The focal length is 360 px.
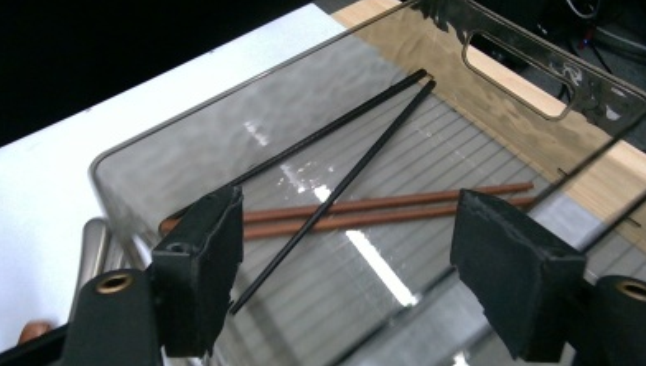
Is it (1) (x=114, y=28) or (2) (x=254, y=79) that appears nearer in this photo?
(2) (x=254, y=79)

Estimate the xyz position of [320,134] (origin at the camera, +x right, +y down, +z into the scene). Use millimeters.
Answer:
(-2, -38, 283)

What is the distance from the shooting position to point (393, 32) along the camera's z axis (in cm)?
26.5

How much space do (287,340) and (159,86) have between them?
0.844ft

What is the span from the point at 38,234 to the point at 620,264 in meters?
0.384

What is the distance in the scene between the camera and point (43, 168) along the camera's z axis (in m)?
0.283

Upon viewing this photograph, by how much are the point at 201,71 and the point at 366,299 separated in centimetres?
25.7

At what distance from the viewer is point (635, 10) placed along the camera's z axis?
130.1 centimetres

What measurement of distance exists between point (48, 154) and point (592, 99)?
1.304 feet

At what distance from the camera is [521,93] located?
0.833 ft

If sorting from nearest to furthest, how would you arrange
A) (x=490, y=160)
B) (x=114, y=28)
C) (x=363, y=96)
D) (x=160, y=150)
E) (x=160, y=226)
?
1. (x=160, y=150)
2. (x=160, y=226)
3. (x=490, y=160)
4. (x=363, y=96)
5. (x=114, y=28)

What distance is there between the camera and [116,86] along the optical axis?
38.5cm

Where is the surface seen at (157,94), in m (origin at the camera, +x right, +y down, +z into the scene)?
(-0.152, -0.081, 0.323)

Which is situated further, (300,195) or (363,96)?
(363,96)

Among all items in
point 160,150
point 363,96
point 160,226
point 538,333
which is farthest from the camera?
point 363,96

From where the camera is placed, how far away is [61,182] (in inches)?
10.83

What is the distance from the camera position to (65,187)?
0.893ft

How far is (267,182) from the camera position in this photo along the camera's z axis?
26.3cm

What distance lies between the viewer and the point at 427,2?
265 mm

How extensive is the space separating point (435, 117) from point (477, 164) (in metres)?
0.051

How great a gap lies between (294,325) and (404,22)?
22.4 centimetres

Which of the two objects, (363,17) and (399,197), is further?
(363,17)

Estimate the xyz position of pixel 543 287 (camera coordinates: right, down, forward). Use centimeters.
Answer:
(4.1, 2.0, 6.8)
